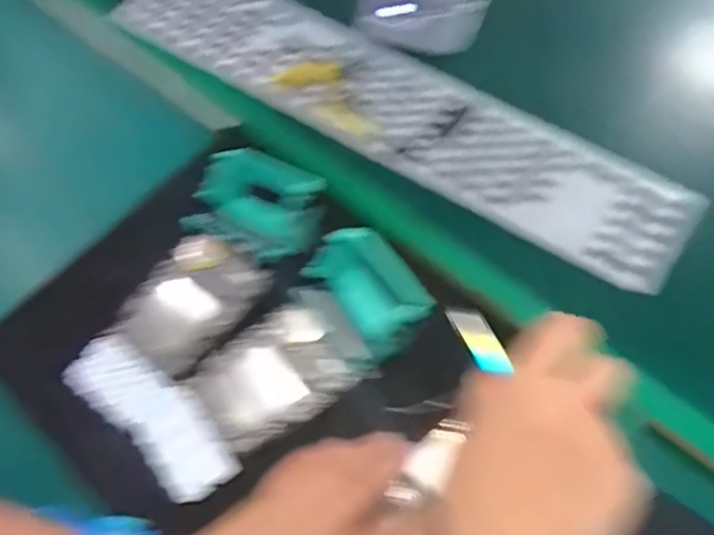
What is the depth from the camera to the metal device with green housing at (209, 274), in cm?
40.3
